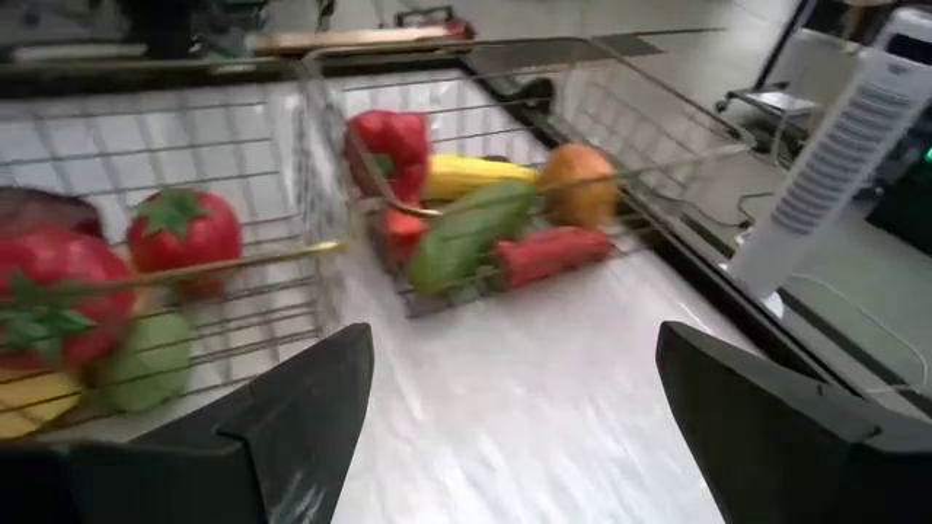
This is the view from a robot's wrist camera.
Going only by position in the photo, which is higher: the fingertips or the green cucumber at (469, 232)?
The green cucumber at (469, 232)
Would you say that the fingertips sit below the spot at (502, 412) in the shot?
No
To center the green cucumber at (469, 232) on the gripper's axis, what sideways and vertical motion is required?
1.2 cm left, 5.0 cm down
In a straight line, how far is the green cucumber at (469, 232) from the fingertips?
About 26.4 cm
